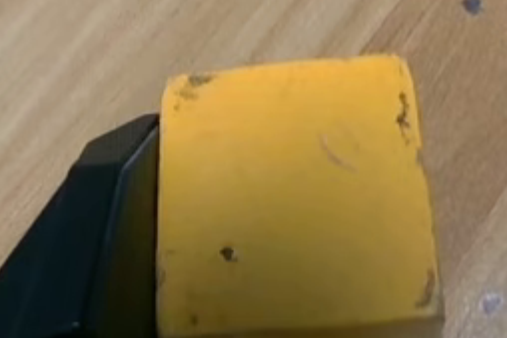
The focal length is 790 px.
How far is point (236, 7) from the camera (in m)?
0.17
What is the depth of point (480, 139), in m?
0.15
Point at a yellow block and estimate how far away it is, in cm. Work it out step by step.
Position in the image: (298, 249)
Endpoints: (159, 229), (429, 208)
Size in the image = √((429 − 159)² + (229 − 208)²) = 271 px
Actual size ≈ 3.7 cm
Depth = focal length × actual size ÷ size in the image = 790 × 3.7 ÷ 271 = 10.8 cm
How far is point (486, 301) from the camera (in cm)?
13.8
